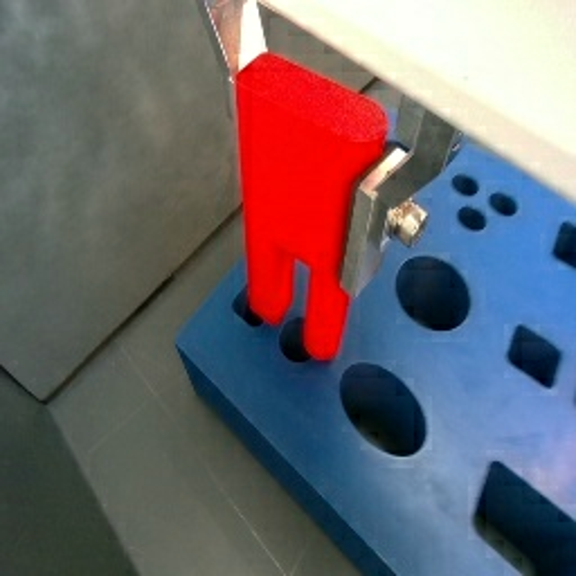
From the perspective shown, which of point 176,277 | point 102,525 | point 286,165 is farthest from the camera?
point 176,277

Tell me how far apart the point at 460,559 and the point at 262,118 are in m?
0.152

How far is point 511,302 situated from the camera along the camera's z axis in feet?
0.655

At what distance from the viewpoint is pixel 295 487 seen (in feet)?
0.594

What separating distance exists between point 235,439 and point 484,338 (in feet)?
0.499

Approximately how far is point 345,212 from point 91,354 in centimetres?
21.3

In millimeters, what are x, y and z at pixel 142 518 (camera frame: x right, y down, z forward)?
(-81, 100, 203)

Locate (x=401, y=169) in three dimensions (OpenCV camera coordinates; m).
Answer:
(0.035, -0.027, 0.104)

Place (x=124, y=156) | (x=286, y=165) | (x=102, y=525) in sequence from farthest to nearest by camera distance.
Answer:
(x=124, y=156), (x=102, y=525), (x=286, y=165)

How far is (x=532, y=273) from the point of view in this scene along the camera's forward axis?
8.22 inches

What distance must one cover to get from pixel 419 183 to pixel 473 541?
11.7cm

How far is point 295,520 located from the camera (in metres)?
0.197

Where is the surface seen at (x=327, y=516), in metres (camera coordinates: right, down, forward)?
(0.022, 0.082, 0.169)

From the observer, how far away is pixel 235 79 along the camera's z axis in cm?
12.8

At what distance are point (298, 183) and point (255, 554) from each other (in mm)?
151

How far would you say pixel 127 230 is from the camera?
0.878ft

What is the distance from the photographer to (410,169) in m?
0.102

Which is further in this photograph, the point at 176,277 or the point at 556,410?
the point at 176,277

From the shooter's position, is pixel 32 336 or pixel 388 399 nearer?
pixel 388 399

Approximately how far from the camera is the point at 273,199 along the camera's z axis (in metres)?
0.143

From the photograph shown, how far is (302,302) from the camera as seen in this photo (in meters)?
0.210

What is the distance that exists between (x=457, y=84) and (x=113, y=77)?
0.893 ft

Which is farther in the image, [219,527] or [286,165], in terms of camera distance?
[219,527]
